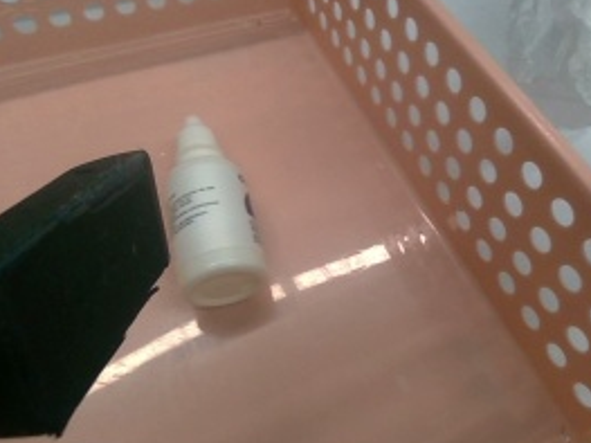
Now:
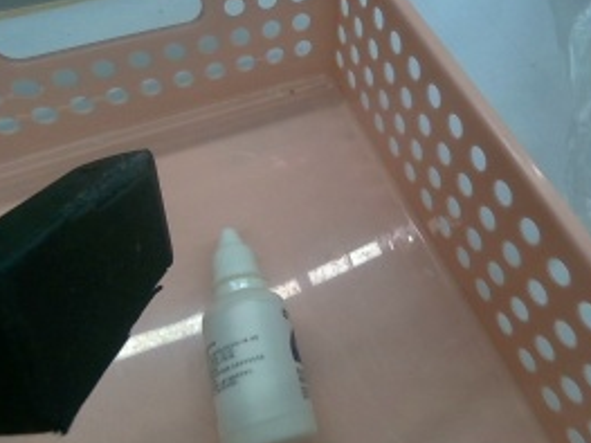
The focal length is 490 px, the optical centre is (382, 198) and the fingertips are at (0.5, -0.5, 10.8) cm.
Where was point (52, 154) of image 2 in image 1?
[32, 65]
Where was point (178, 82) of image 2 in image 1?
[151, 3]
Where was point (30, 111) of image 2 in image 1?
[11, 19]
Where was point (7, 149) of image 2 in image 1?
out of view
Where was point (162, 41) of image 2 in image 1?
out of view
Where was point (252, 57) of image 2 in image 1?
out of view
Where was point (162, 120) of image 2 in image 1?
[136, 41]
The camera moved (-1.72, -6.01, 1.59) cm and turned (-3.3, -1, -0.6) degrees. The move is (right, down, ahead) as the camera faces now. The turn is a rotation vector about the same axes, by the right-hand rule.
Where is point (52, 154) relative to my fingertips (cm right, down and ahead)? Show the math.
Same point in image 1: (32, 65)
Lens distortion: small
With the camera's turn undone = (32, 65) rotated by (3.3, 1, 0.6) degrees = (40, 32)
Disparity in y = 32 - 154 = -122 px
Pixels from centre = 32 - 198 = -166 px
Depth = (focal length × move down - pixels from centre × move ahead) / disparity = (490 × (-6.01) - (-166) × 1.59) / (-122) = (-2944.9 - (-263.94)) / (-122) = -2680.96 / (-122) = 22.0 cm
Right of the camera ≈ -15.0 cm
Down from the camera ≈ -2.0 cm
From the fingertips = (right, down, depth) - fingertips = (-15.0, -2.0, 22.0) - (0.5, -0.5, 10.8) = (-15.5, -1.5, 11.2) cm
Between the fingers? no
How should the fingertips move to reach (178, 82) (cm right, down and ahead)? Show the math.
Same point in image 1: (151, 3)
Lens distortion: small
With the camera's turn undone = (151, 3) rotated by (3.3, 1, 0.6) degrees = (158, -31)
Disparity in y = -31 - 82 = -113 px
Pixels from centre = -31 - 198 = -229 px
Depth = (focal length × move down - pixels from centre × move ahead) / disparity = (490 × (-6.01) - (-229) × 1.59) / (-113) = (-2944.9 - (-364.11)) / (-113) = -2580.79 / (-113) = 22.8 cm
Right of the camera = (x - centre x) × depth / focal length = (178 - 382) × 22.8 / 490 = -9.5 cm
Down from the camera = (y - centre y) × depth / focal length = (82 - 198) × 22.8 / 490 = -5.4 cm
From the fingertips = (right, down, depth) - fingertips = (-9.5, -5.4, 22.8) - (0.5, -0.5, 10.8) = (-10.0, -4.9, 12.0) cm
Between the fingers? no
